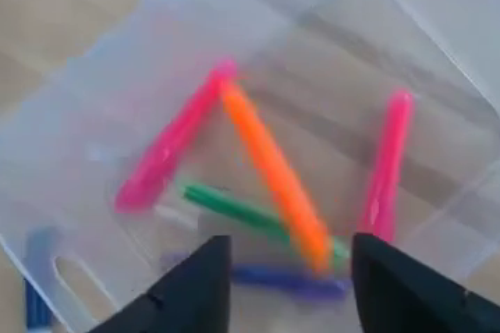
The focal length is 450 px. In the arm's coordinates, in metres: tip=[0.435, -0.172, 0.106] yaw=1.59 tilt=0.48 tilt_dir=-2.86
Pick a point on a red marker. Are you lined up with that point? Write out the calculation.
Red marker: at (379, 213)
Going straight down, the gripper lands at: (302, 237)
Gap right in the image ≈ 0.035 m
Gap up in the image ≈ 0.010 m
Image right, in the arm's axes = (cos(yaw), sin(yaw)) = (cos(1.59), sin(1.59)) = (-0.019, 1.000)
Image up, in the arm's axes = (-sin(yaw), cos(yaw)) = (-1.000, -0.019)
Move = gap right × image right + gap up × image up = 0.035 × (-0.019, 1.000) + 0.010 × (-1.000, -0.019) = (-0.011, 0.035) m
Target = tip + move = (0.435, -0.172) + (-0.011, 0.035) = (0.424, -0.137) m
Length of the move = √((-0.011)² + 0.035²) = 0.037 m
Lined up (within 0.02 m)? 0.037 ≥ 0.02, so no
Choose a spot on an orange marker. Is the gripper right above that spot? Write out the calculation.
Orange marker: at (308, 231)
Going straight down, the gripper lands at: (302, 237)
Gap right in the image ≈ 0.003 m
Gap up in the image ≈ 0.002 m
Image right, in the arm's axes = (cos(yaw), sin(yaw)) = (cos(1.59), sin(1.59)) = (-0.019, 1.000)
Image up, in the arm's axes = (-sin(yaw), cos(yaw)) = (-1.000, -0.019)
Move = gap right × image right + gap up × image up = 0.003 × (-0.019, 1.000) + 0.002 × (-1.000, -0.019) = (-0.002, 0.003) m
Target = tip + move = (0.435, -0.172) + (-0.002, 0.003) = (0.433, -0.169) m
Length of the move = √((-0.002)² + 0.003²) = 0.004 m
Lined up (within 0.02 m)? 0.004 < 0.02, so yes
